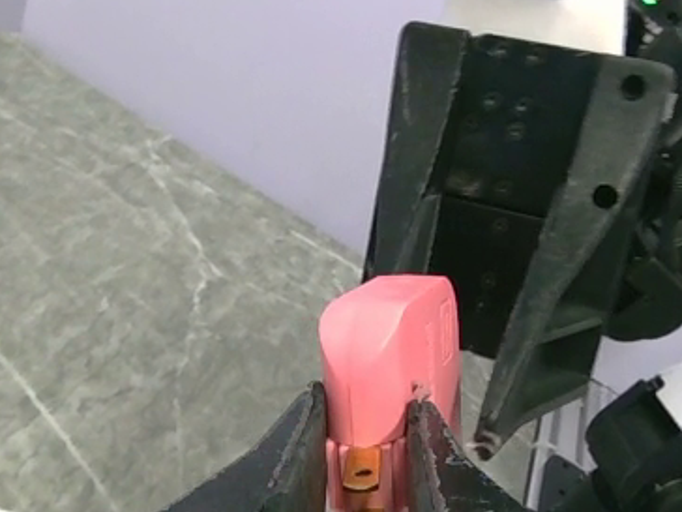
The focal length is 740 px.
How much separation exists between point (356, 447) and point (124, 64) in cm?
80.0

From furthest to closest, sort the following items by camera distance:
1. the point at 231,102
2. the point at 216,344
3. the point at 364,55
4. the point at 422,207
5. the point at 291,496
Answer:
1. the point at 231,102
2. the point at 364,55
3. the point at 216,344
4. the point at 422,207
5. the point at 291,496

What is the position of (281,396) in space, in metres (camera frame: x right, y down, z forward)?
(-0.044, 0.107, 0.554)

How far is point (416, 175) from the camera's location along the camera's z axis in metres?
0.21

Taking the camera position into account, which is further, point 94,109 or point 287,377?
point 94,109

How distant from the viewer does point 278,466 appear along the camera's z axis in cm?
10.3

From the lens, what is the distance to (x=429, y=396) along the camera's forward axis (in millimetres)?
151

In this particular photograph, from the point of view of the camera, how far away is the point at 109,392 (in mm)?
482

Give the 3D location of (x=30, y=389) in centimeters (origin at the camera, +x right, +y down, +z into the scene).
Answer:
(-19.0, 8.2, 45.8)

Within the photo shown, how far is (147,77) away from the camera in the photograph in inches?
33.59

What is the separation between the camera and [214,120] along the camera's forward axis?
841 mm

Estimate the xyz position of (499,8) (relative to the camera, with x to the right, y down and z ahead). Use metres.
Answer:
(0.050, -0.077, 0.233)

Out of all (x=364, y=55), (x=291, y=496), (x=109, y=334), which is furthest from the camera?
(x=364, y=55)

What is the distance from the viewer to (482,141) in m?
0.23

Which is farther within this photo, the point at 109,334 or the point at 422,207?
the point at 109,334

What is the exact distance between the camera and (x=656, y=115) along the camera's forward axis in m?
0.20

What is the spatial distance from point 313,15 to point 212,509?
730 millimetres

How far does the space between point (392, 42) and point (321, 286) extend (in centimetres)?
25.2

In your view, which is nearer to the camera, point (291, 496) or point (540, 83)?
point (291, 496)

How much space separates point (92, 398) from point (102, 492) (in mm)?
74

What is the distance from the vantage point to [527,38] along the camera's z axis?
226mm

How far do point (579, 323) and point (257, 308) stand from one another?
0.45m
